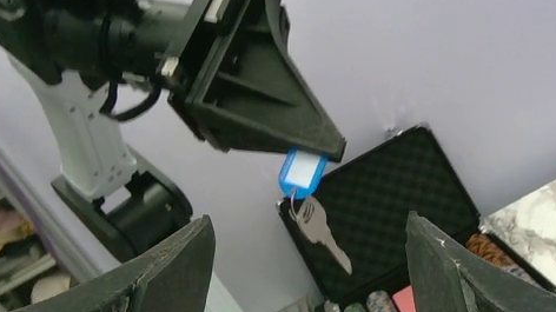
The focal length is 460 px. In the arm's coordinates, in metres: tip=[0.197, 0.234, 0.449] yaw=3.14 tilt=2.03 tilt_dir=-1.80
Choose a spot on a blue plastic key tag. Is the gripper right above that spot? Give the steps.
Blue plastic key tag: pixel (303, 170)
Where the gripper would land: below the image
Error right in the image ≈ -0.015 m
Error up in the image ≈ 0.103 m
Image right, in the arm's axes = (cos(yaw), sin(yaw)) = (cos(3.14), sin(3.14)) = (-1.000, 0.002)
Image up, in the arm's axes = (-sin(yaw), cos(yaw)) = (-0.002, -1.000)
Move = error right · image right + error up · image up = -0.015 · (-1.000, 0.002) + 0.103 · (-0.002, -1.000) = (0.015, -0.103) m
Target = tip + move = (0.197, 0.234) + (0.015, -0.103) = (0.212, 0.131) m
Distance to move = √(0.015² + (-0.103)²) = 0.104 m
Lined up (within 0.02 m)? 0.104 ≥ 0.02, so no
